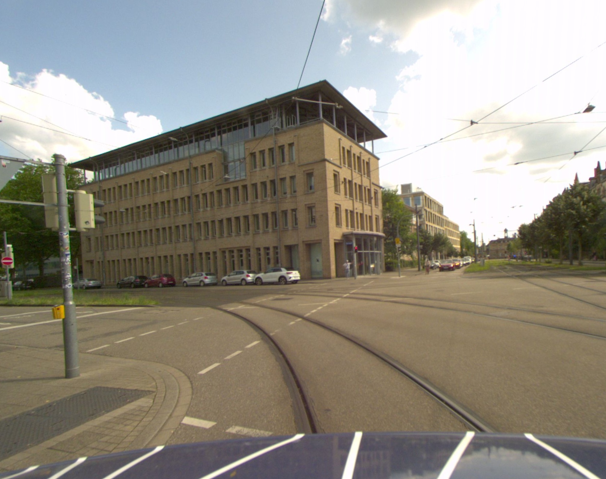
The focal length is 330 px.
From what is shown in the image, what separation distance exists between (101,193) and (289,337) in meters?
53.6

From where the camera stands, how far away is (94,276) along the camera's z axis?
2161 inches

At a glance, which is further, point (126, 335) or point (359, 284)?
point (359, 284)

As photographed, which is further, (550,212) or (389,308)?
(550,212)

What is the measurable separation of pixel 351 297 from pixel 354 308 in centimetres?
361

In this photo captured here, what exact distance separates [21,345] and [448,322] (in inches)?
443

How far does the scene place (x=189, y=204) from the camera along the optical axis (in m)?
42.9

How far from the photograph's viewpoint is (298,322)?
31.8 ft

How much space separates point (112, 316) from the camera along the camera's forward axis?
1473cm

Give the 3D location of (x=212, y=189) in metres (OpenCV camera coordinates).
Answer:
(-9.80, -5.45, 40.42)

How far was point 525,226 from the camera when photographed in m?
61.9

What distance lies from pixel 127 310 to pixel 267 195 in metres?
22.6

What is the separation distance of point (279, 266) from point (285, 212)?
18.3 ft

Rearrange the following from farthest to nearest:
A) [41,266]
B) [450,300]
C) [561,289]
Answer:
[41,266] → [561,289] → [450,300]

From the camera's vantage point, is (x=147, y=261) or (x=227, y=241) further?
(x=147, y=261)

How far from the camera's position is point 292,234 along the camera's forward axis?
111ft

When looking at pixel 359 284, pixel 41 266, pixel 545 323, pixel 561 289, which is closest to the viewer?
pixel 545 323

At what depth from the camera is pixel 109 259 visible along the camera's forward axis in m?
51.9

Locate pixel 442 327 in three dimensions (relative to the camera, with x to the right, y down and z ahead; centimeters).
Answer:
(325, 205, 711)

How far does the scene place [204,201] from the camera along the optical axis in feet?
136

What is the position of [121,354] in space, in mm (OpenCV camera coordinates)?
(-3829, 2503, 7754)

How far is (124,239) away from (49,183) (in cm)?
4926

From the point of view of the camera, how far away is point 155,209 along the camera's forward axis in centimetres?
4642
